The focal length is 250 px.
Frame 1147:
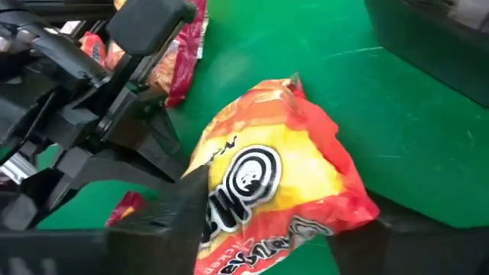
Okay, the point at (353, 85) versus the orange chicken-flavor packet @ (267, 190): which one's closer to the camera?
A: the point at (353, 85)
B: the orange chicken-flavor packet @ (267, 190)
B: the orange chicken-flavor packet @ (267, 190)
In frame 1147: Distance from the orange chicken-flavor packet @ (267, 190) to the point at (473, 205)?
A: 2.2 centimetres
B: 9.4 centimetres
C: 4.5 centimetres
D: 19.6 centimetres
B: 9.4 centimetres
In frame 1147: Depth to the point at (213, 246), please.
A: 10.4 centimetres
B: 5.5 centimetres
A: 10.4 centimetres
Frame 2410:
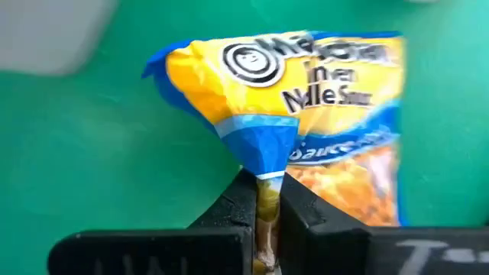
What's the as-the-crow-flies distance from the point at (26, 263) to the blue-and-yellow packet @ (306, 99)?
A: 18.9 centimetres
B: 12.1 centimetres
A: 18.9 centimetres
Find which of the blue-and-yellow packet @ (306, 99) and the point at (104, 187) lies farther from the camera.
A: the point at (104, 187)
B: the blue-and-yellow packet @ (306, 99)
A: the point at (104, 187)
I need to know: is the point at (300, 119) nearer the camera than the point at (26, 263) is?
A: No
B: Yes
B: Yes
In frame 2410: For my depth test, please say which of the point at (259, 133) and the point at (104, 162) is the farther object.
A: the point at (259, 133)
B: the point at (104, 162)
B: the point at (104, 162)
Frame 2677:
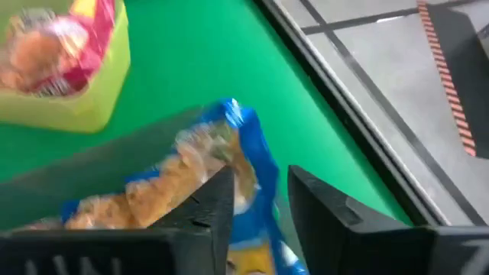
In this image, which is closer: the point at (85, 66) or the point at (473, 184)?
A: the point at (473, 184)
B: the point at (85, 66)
B: the point at (85, 66)
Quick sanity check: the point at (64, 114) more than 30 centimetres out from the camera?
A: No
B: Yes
A: No
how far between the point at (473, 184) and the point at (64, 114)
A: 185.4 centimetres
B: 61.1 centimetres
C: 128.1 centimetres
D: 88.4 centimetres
A: 185.4 centimetres
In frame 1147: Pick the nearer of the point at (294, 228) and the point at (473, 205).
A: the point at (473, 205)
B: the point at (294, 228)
B: the point at (294, 228)
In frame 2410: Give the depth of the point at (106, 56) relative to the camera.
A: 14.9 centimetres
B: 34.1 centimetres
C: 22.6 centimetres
A: 14.9 centimetres
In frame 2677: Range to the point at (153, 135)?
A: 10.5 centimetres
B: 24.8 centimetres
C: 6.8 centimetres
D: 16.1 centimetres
B: 24.8 centimetres
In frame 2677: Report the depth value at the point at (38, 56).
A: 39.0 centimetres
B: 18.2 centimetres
B: 18.2 centimetres
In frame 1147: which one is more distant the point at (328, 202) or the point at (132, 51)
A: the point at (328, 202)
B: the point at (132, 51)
B: the point at (132, 51)
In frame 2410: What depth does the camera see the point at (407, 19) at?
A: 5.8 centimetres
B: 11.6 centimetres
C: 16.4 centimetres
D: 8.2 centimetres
C: 16.4 centimetres
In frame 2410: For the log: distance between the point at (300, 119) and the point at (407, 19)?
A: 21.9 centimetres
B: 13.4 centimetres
B: 13.4 centimetres
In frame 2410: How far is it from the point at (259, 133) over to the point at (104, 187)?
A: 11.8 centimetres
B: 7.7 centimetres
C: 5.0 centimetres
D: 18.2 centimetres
A: 11.8 centimetres
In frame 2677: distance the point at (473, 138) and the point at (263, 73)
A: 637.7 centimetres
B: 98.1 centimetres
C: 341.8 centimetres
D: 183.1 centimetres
D: 183.1 centimetres
